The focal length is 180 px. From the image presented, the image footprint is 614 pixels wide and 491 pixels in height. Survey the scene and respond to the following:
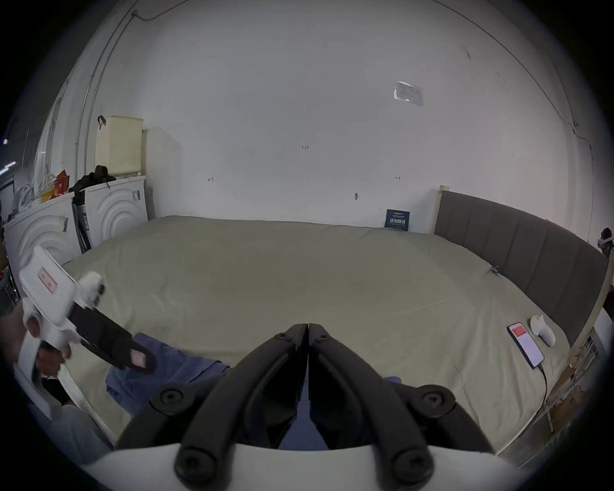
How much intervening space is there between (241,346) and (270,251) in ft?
1.342

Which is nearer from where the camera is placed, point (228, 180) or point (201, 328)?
point (201, 328)

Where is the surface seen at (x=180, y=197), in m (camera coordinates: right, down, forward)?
(-0.953, -0.362, 1.119)

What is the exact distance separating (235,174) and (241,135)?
0.256 meters

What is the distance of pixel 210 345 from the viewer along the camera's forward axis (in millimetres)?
259

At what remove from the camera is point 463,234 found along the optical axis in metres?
0.736

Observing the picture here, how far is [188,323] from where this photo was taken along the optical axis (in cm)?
29.5

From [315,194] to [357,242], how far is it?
46.1cm

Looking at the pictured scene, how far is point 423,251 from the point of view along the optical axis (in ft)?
2.324

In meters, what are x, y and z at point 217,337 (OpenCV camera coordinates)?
(-0.164, 0.167, 0.280)

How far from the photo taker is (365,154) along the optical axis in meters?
0.990

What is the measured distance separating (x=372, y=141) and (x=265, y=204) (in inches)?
30.88

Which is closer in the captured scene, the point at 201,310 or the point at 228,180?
the point at 201,310

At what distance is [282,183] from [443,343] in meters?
1.086

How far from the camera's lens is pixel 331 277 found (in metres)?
0.506

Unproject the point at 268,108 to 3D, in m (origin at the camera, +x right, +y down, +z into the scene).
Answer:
(-0.240, -0.852, 0.902)

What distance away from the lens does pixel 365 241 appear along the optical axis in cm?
81.9

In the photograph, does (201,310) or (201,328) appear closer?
(201,328)

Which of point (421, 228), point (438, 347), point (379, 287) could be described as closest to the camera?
point (438, 347)

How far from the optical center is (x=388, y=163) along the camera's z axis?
999 mm

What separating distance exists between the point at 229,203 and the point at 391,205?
1076 millimetres

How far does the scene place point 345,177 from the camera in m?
1.050

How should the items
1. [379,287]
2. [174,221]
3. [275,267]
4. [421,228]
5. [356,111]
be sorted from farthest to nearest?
1. [421,228]
2. [174,221]
3. [356,111]
4. [275,267]
5. [379,287]
